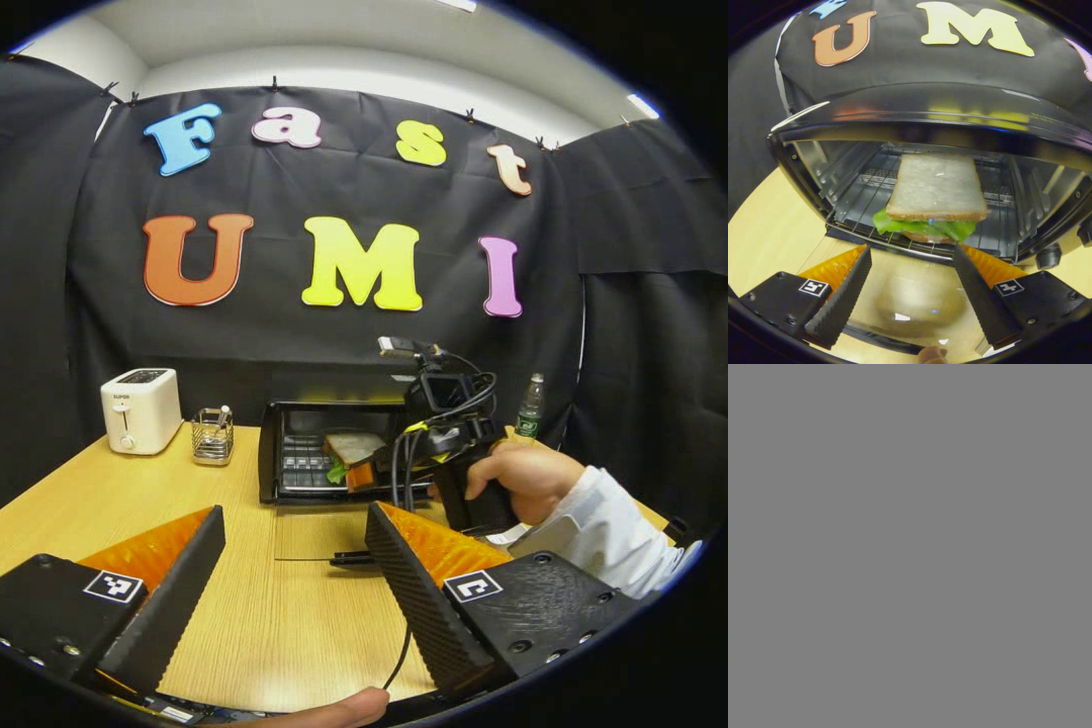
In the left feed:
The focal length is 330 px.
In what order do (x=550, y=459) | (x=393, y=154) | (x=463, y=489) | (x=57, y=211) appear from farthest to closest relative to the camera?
(x=393, y=154) → (x=57, y=211) → (x=463, y=489) → (x=550, y=459)

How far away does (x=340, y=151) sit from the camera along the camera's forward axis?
76.4cm

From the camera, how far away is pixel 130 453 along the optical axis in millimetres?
485

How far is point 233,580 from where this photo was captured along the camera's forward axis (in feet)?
0.87

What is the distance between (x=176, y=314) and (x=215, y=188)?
42.4cm

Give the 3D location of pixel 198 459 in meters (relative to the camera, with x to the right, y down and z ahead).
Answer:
(-0.303, 0.204, 0.523)

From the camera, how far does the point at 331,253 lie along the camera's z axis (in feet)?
2.63

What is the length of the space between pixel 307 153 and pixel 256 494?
0.98 meters

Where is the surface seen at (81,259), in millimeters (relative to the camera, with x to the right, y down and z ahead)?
(-770, -354, 600)

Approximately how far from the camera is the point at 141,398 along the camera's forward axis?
47.7 cm

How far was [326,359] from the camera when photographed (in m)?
0.83

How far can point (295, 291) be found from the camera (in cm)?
79.4

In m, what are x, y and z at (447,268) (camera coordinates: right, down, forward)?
(0.252, -0.308, 0.887)

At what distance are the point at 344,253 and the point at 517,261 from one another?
1.886 feet

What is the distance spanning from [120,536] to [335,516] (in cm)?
31.4

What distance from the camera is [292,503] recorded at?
0.44 metres

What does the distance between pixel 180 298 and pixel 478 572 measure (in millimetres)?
865

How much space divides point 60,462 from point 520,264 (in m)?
1.57

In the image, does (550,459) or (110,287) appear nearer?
(550,459)

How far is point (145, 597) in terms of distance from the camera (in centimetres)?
5.0

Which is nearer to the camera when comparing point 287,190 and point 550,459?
point 550,459

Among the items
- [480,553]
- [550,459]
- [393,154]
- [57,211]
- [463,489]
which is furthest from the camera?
[393,154]

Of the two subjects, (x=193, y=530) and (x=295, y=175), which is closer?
(x=193, y=530)
